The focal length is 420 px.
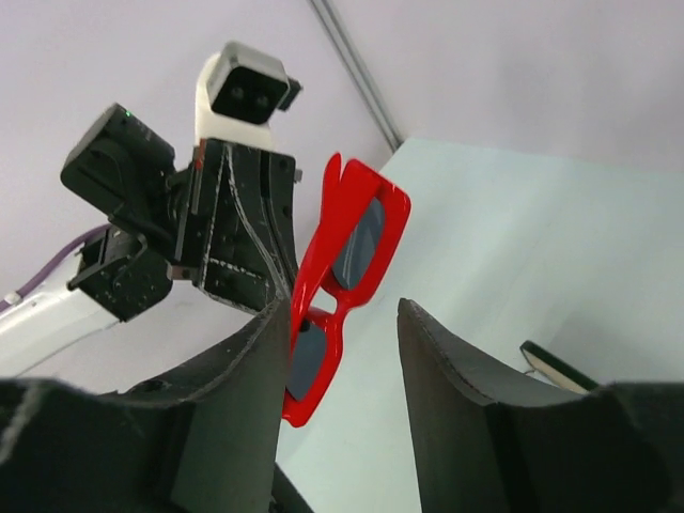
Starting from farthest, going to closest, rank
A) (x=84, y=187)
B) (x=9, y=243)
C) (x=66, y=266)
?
(x=9, y=243)
(x=66, y=266)
(x=84, y=187)

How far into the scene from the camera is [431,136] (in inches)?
37.37

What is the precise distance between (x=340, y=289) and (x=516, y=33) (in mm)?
590

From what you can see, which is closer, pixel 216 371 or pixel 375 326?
pixel 216 371

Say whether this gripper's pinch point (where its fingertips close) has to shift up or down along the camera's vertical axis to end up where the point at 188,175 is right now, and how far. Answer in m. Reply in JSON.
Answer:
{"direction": "up", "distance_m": 0.072}

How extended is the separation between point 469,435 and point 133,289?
35.3cm

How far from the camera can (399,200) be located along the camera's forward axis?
0.185m

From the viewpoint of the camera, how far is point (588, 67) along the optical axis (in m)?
0.579

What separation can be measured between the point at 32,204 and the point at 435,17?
71.1cm

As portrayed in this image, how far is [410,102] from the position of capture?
0.901m

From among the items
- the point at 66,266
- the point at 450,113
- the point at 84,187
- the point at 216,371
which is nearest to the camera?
the point at 216,371

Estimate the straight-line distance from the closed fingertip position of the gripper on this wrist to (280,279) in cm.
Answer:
10.6

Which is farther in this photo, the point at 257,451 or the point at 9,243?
the point at 9,243

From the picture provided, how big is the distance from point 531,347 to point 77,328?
1.524 feet

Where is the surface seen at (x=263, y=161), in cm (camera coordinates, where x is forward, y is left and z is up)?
(28.1, 5.6, 6.6)

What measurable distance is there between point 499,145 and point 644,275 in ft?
1.245

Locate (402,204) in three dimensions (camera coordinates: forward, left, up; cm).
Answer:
(18.7, -2.5, 2.4)

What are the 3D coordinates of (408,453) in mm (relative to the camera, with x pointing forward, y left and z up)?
(562, -84, -263)

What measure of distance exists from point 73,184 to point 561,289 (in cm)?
59.3

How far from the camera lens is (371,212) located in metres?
0.188

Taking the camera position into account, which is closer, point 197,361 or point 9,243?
point 197,361

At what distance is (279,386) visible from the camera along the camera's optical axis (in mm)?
121

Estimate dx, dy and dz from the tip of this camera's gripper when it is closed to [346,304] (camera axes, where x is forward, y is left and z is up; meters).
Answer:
(0.064, -0.001, -0.006)

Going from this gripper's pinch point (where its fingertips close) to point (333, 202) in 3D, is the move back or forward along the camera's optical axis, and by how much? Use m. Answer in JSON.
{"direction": "forward", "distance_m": 0.039}

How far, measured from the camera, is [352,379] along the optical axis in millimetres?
678

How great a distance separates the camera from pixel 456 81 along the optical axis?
2.514 feet

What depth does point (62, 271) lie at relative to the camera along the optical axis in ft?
1.182
